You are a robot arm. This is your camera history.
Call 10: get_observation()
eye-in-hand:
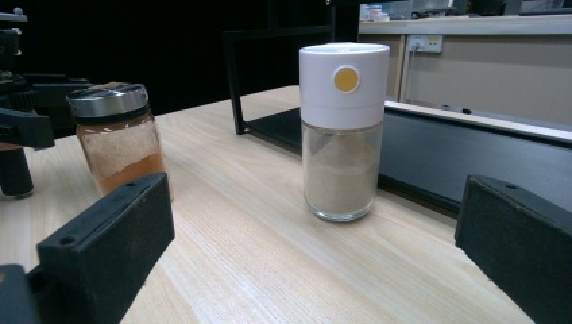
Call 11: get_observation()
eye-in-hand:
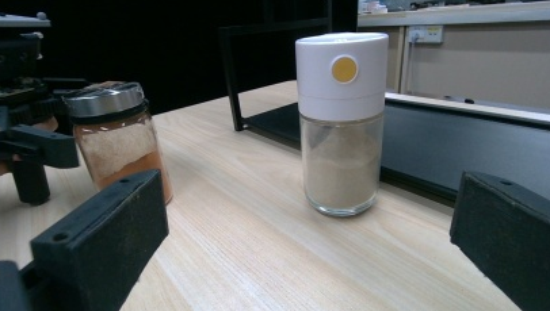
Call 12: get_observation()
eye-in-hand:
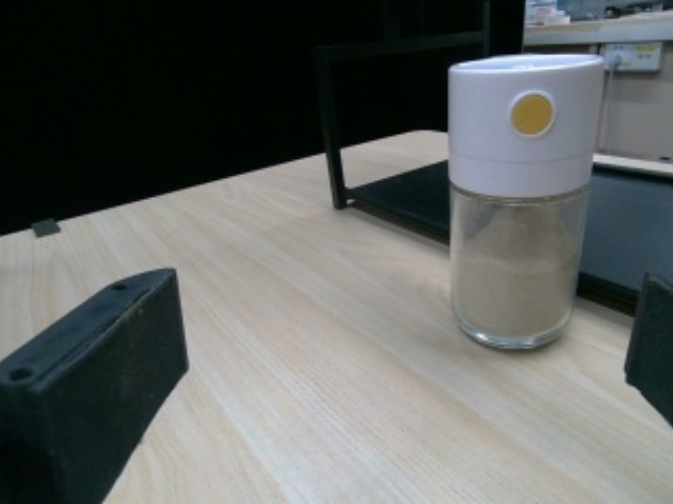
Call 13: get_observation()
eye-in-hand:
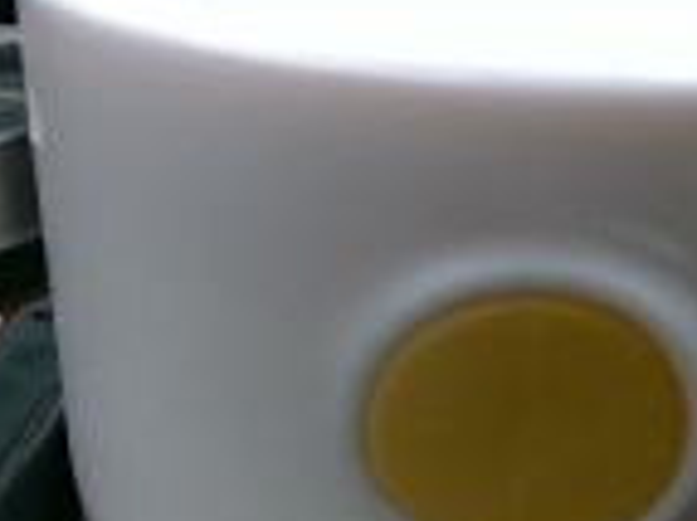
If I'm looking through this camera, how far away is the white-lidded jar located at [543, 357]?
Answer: 48 millimeters
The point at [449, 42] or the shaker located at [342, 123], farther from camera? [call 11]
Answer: the point at [449, 42]
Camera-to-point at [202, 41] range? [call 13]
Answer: 48 millimeters
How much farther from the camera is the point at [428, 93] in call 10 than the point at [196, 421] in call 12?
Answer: 1300 millimeters
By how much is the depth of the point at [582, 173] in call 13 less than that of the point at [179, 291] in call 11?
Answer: 130 millimeters
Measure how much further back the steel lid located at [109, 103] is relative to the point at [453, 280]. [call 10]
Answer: 37 millimeters
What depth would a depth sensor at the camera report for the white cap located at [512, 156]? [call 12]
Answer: 175 millimeters
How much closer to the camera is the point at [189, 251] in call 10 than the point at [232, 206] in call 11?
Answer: 42 millimeters
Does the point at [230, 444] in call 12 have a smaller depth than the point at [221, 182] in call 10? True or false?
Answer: true
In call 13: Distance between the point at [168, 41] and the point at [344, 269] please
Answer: 13 millimeters
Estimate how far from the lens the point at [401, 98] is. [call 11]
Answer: 487 millimeters
